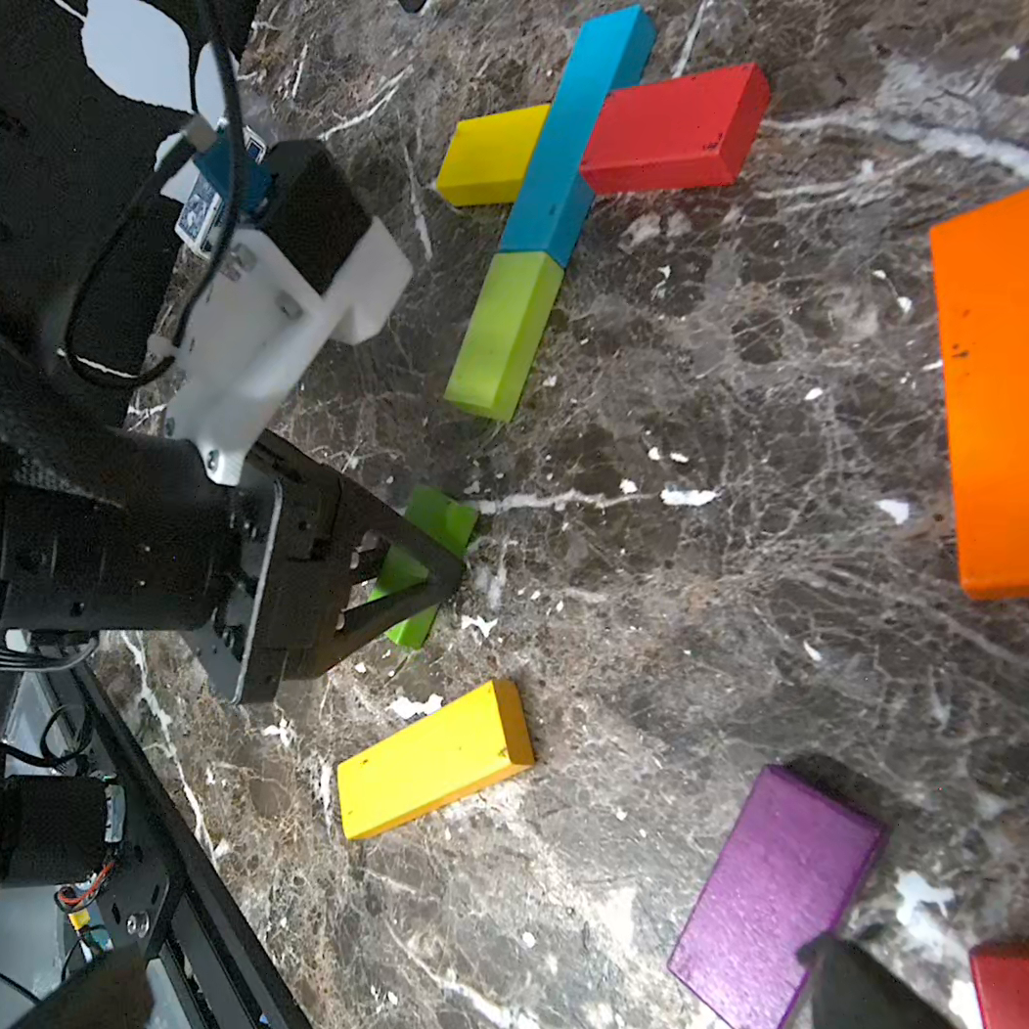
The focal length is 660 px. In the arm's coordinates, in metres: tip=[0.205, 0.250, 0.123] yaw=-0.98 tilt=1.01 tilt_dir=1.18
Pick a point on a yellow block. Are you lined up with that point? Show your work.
Yellow block: pixel (491, 154)
Going straight down, the gripper lands at: (731, 920)
Offset right in the picture ≈ -0.069 m
Offset up in the picture ≈ 0.286 m
Picture right, in the arm's axes = (cos(yaw), sin(yaw)) = (cos(-0.98), sin(-0.98)) = (0.557, -0.830)
Picture up, in the arm's axes = (-sin(yaw), cos(yaw)) = (0.830, 0.557)
Move = offset right * picture right + offset up * picture up = -0.069 * (0.557, -0.830) + 0.286 * (0.830, 0.557) = (0.199, 0.217) m
New position = tip + move = (0.205, 0.250) + (0.199, 0.217) = (0.404, 0.467) m
Length of the move = sqrt(0.199^2 + 0.217^2) = 0.294 m
Lined up (within 0.02 m)? 0.294 >= 0.02, so no
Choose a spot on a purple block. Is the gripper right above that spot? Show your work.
Purple block: pixel (777, 903)
Going straight down, the gripper lands at: (731, 920)
Offset right in the picture ≈ 0.012 m
Offset up in the picture ≈ 0.005 m
Picture right, in the arm's axes = (cos(yaw), sin(yaw)) = (cos(-0.98), sin(-0.98)) = (0.557, -0.830)
Picture up, in the arm's axes = (-sin(yaw), cos(yaw)) = (0.830, 0.557)
Move = offset right * picture right + offset up * picture up = 0.012 * (0.557, -0.830) + 0.005 * (0.830, 0.557) = (0.011, -0.007) m
New position = tip + move = (0.205, 0.250) + (0.011, -0.007) = (0.216, 0.243) m
Length of the move = sqrt(0.011^2 + (-0.007)^2) = 0.013 m
Lined up (within 0.02 m)? 0.013 < 0.02, so yes
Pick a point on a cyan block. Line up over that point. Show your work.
Cyan block: pixel (574, 130)
Going straight down, the gripper lands at: (731, 920)
Offset right in the picture ≈ -0.027 m
Offset up in the picture ≈ 0.265 m
Picture right, in the arm's axes = (cos(yaw), sin(yaw)) = (cos(-0.98), sin(-0.98)) = (0.557, -0.830)
Picture up, in the arm's axes = (-sin(yaw), cos(yaw)) = (0.830, 0.557)
Move = offset right * picture right + offset up * picture up = -0.027 * (0.557, -0.830) + 0.265 * (0.830, 0.557) = (0.205, 0.170) m
New position = tip + move = (0.205, 0.250) + (0.205, 0.170) = (0.410, 0.420) m
Length of the move = sqrt(0.205^2 + 0.170^2) = 0.266 m
Lined up already (within 0.02 m)? 0.266 >= 0.02, so no
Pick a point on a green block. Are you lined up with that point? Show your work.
Green block: pixel (435, 518)
Going straight down, the gripper lands at: (731, 920)
Offset right in the picture ≈ -0.103 m
Offset up in the picture ≈ 0.133 m
Picture right, in the arm's axes = (cos(yaw), sin(yaw)) = (cos(-0.98), sin(-0.98)) = (0.557, -0.830)
Picture up, in the arm's axes = (-sin(yaw), cos(yaw)) = (0.830, 0.557)
Move = offset right * picture right + offset up * picture up = -0.103 * (0.557, -0.830) + 0.133 * (0.830, 0.557) = (0.053, 0.160) m
New position = tip + move = (0.205, 0.250) + (0.053, 0.160) = (0.258, 0.410) m
Length of the move = sqrt(0.053^2 + 0.160^2) = 0.169 m
Lined up (within 0.02 m)? 0.169 >= 0.02, so no
